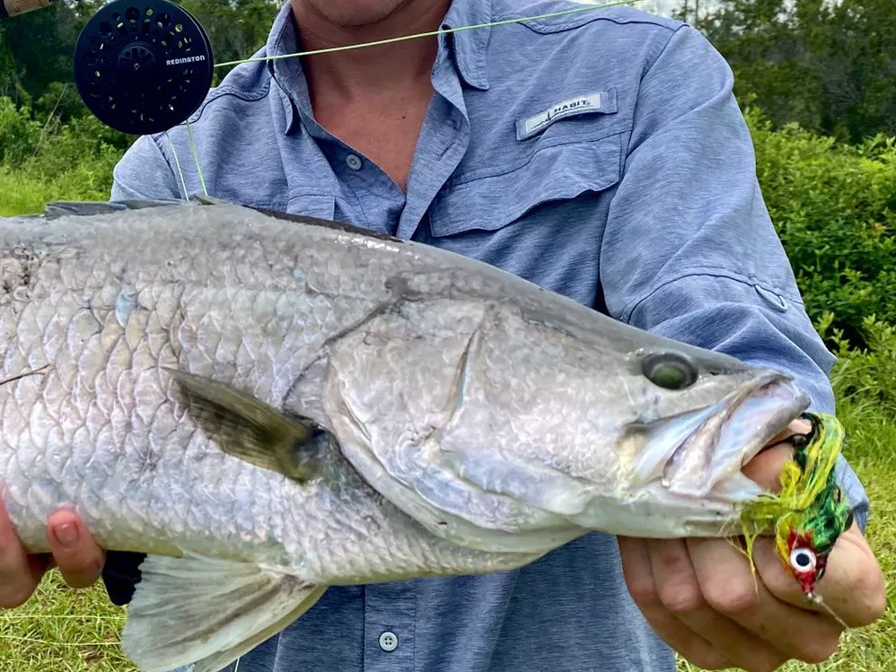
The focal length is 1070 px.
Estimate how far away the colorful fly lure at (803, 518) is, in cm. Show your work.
Edges: (815, 413), (748, 556)
Physical size ≈ 20.6 cm
Size in pixels = √((815 - 748)² + (556 - 413)²) = 158 px
Depth = focal length × physical size / size in pixels = 1070 × 20.6 / 158 = 139.5 cm
